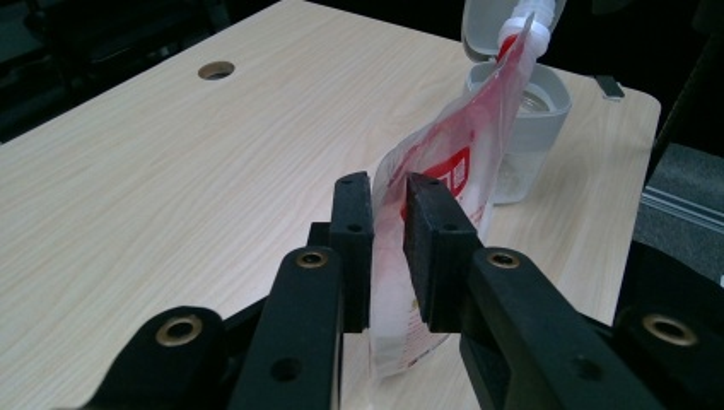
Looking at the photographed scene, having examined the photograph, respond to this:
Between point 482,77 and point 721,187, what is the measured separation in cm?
140.6

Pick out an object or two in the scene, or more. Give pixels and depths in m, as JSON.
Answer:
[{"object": "red-and-white spouted pouch", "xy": [444, 161], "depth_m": 0.115}]

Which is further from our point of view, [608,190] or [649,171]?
[649,171]

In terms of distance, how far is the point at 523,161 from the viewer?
29.8 cm

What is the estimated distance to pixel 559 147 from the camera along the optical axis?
1.291ft

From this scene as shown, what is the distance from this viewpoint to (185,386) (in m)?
0.048

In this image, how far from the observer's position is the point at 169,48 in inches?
45.47

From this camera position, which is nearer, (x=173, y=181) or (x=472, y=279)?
(x=472, y=279)

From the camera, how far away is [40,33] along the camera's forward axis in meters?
1.049

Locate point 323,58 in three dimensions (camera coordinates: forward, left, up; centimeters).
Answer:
(51.8, 5.4, 20.5)

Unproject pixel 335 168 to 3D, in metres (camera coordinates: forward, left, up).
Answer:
(0.377, 0.027, 0.038)

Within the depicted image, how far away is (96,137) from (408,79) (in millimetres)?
376

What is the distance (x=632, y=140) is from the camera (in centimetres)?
40.0

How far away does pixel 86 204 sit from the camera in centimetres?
34.7

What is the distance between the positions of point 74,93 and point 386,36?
1.082 m

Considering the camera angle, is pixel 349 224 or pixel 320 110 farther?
pixel 320 110

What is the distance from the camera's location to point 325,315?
0.060m

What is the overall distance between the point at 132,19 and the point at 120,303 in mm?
1117
